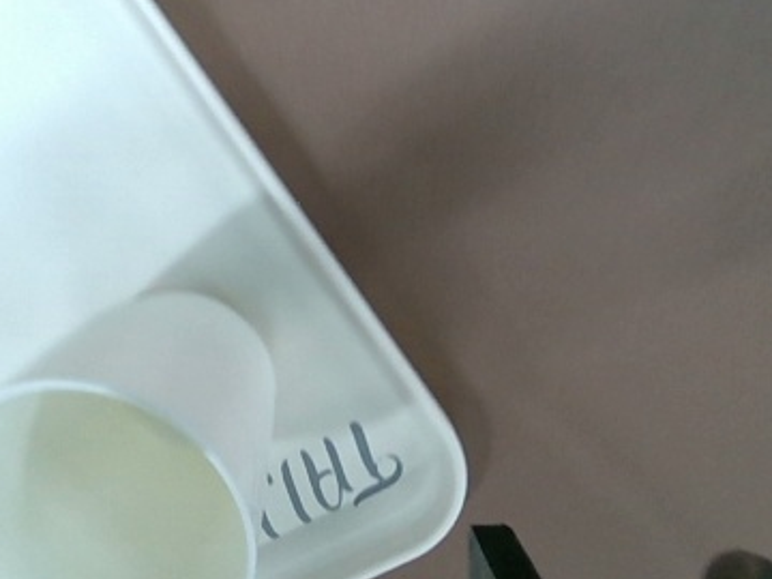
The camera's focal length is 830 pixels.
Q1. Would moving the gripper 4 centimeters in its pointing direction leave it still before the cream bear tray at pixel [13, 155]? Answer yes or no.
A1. Yes

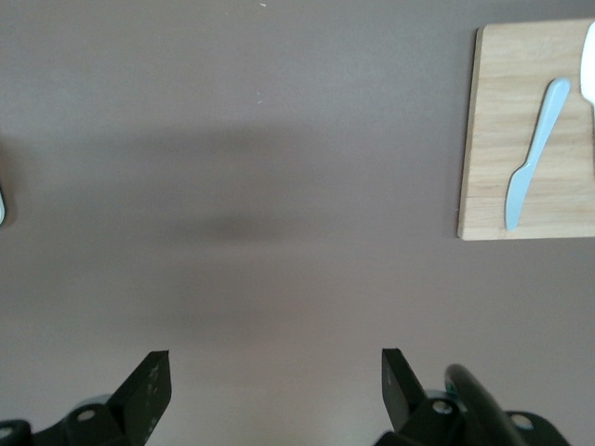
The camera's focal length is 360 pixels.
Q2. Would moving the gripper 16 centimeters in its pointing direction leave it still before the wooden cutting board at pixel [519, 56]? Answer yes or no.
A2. Yes

